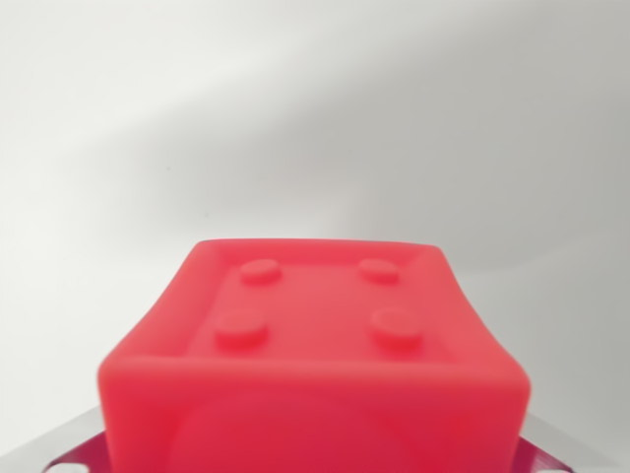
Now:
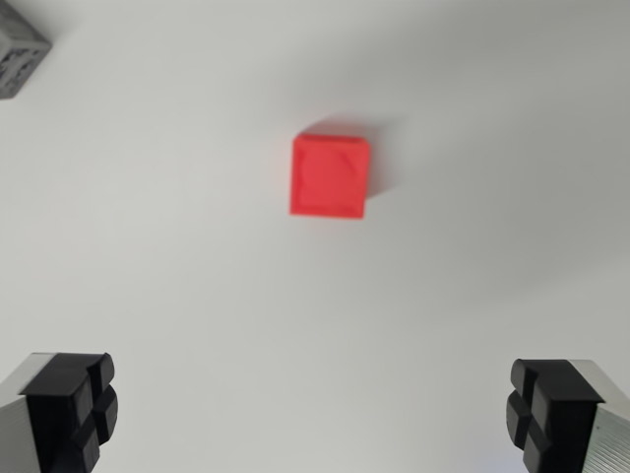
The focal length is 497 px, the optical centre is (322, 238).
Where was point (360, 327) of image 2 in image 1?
out of view
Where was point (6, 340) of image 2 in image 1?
out of view
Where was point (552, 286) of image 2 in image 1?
out of view
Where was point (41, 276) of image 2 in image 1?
out of view
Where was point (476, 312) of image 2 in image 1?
out of view
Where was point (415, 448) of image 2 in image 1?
out of view
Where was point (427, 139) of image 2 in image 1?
[546, 191]
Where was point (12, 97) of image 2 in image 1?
out of view
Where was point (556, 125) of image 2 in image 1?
out of view
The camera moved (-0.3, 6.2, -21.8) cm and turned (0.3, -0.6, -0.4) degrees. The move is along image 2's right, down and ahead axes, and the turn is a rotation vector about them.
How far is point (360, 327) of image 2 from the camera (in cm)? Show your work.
Same point in image 1: out of view, so can't triangulate
Depth by eye ~ 43.7 cm
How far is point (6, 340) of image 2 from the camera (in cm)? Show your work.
Same point in image 1: out of view, so can't triangulate
Depth by eye ~ 44.7 cm
